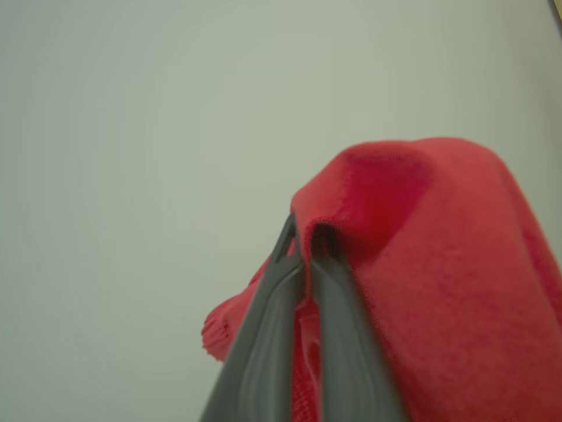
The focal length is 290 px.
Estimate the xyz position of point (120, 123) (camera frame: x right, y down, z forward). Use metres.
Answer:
(-0.216, -0.118, 0.402)

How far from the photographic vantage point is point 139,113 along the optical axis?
1.336ft

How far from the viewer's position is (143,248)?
15.00 inches

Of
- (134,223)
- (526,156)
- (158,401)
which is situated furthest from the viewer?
(526,156)

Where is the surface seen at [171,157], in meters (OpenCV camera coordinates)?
(-0.149, -0.073, 0.408)

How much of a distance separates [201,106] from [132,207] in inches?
6.64

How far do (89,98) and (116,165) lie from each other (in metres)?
0.101

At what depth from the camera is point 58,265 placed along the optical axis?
35.5 cm

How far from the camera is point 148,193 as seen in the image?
1.298ft

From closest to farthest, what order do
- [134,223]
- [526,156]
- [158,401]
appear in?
1. [158,401]
2. [134,223]
3. [526,156]

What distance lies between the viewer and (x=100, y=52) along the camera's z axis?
409mm

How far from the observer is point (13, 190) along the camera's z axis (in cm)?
37.3

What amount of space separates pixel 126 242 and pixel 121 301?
0.071 meters

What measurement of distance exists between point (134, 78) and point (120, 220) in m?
0.199

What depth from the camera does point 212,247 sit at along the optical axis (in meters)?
0.407

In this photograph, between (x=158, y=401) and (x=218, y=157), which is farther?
(x=218, y=157)

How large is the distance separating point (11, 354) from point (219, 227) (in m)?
0.266

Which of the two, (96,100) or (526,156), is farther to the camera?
(526,156)

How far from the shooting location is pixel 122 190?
0.390 meters

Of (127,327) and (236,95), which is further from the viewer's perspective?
(236,95)

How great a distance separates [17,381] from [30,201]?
206 millimetres

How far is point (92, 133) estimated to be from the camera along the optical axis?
1.295 feet

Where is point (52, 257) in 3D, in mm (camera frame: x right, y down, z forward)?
(-272, 55, 356)
